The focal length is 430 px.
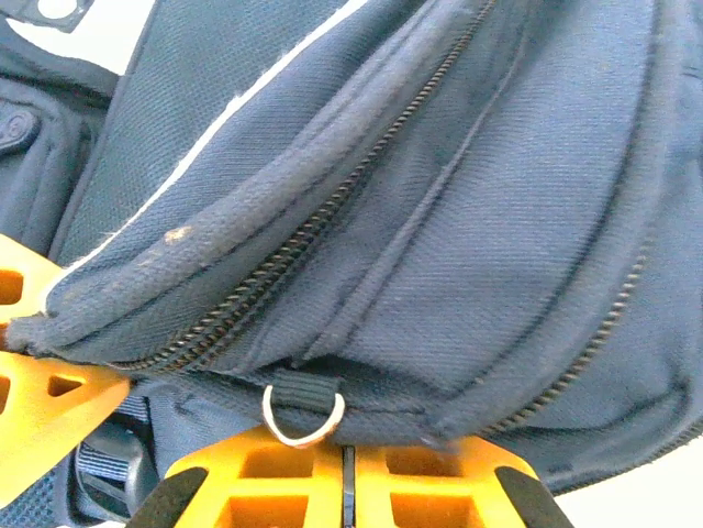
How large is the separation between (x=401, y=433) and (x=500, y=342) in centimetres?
2.2

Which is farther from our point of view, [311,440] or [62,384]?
[62,384]

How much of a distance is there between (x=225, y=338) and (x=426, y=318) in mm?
36

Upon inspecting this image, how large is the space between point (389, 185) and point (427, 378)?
0.04 meters

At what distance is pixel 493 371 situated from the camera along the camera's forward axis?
2.73 inches

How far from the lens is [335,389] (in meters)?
0.07

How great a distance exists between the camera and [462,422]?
67 millimetres

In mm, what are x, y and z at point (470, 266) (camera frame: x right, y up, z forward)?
(20, -1, 73)

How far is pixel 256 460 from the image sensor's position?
0.229 ft

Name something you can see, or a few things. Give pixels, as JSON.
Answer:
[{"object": "small metal D-ring", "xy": [302, 416]}]

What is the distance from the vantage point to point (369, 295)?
75mm

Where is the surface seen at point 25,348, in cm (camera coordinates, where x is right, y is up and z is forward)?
(-6.7, -1.7, 8.6)

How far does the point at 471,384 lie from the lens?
0.07m

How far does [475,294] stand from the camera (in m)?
0.07

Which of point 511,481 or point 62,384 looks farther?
point 62,384

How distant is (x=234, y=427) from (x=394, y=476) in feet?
0.16

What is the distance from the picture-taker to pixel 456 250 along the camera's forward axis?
0.07 m
